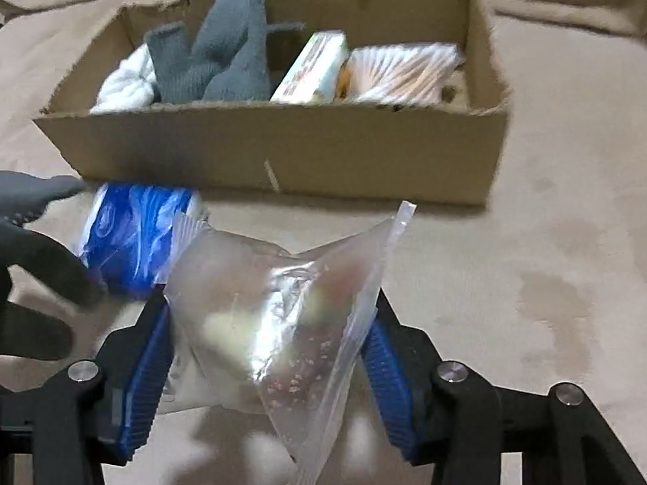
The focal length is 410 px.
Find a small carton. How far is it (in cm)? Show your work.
Position in the image: (313, 66)
Edges: (295, 59), (337, 86)
Size in the image = sqrt((337 - 295)**2 + (86 - 59)**2) = 50 px
True size ~ 2.7 cm
Distance = focal length * true size / size in the image = 410 * 2.7 / 50 = 22.1 cm
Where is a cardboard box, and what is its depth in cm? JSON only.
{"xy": [273, 153], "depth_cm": 19.2}
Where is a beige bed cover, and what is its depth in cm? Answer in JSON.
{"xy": [607, 246], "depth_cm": 16.0}
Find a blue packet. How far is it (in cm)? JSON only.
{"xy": [130, 234], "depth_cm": 20.3}
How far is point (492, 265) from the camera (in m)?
0.17
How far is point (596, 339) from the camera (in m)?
0.14
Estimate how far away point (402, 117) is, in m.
0.15
